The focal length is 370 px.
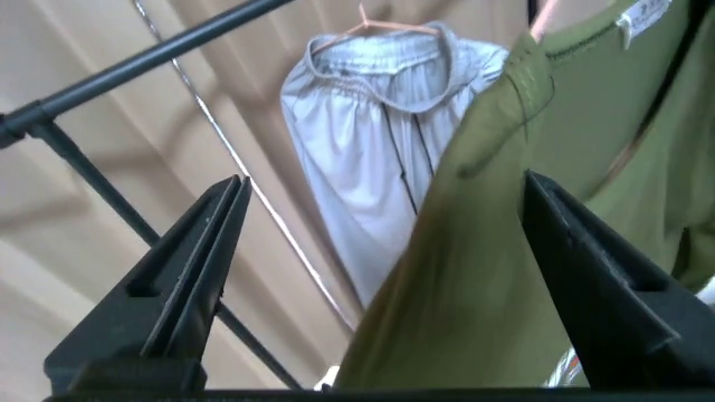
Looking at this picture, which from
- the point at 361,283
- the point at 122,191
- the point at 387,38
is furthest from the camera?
the point at 361,283

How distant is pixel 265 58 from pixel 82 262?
1.739ft

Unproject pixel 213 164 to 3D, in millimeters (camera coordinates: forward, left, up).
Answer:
(720, 270, 66)

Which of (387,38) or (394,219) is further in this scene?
(394,219)

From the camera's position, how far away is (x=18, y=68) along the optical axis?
1.764 feet

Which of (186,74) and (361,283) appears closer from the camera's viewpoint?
(186,74)

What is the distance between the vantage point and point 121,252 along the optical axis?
2.499 ft

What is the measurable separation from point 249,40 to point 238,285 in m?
0.57

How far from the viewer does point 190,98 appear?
2.065 ft

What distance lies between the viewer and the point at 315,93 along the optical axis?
25.28 inches

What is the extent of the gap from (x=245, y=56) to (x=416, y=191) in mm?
403

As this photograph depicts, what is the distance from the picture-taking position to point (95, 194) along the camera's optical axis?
69.1 centimetres

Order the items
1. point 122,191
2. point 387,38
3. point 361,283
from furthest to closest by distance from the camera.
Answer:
point 361,283 > point 122,191 > point 387,38

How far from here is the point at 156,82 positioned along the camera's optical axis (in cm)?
61.0

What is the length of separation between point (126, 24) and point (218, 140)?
0.22 metres

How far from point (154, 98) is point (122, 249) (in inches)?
13.23

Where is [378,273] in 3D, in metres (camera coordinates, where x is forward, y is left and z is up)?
(0.994, -0.069, -0.201)

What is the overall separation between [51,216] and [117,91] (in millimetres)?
257

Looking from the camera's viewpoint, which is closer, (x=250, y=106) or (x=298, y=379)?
(x=250, y=106)

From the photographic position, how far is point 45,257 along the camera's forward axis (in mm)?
666

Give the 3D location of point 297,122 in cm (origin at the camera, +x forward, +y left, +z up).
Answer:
(69.4, 10.3, 14.3)

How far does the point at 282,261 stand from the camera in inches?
35.85

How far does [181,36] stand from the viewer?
44.7 centimetres
